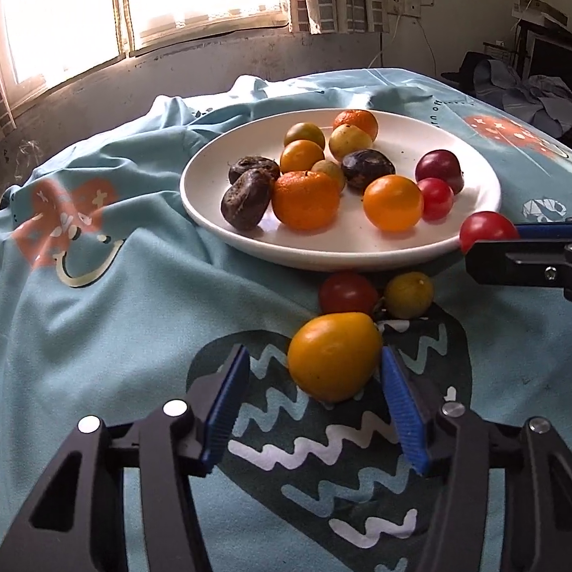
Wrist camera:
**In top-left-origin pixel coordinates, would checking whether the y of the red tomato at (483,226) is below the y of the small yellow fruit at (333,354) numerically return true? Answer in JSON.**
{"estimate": "yes"}

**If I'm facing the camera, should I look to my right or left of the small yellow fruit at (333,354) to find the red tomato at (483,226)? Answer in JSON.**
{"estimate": "left"}

